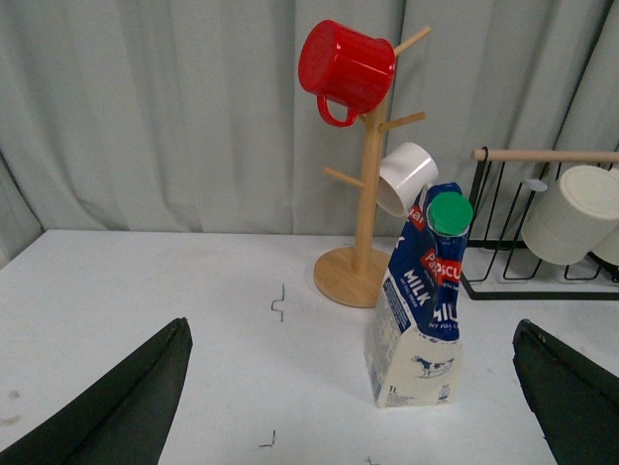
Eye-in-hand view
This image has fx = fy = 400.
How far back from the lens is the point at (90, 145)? 55.1 cm or so.
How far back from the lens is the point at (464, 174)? 56.9 cm or so.
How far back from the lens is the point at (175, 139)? 54.6 cm or so.
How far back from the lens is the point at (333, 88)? 37.3 cm or so.
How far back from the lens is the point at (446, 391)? 36.1 cm or so.
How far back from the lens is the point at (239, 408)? 36.9 cm or so.
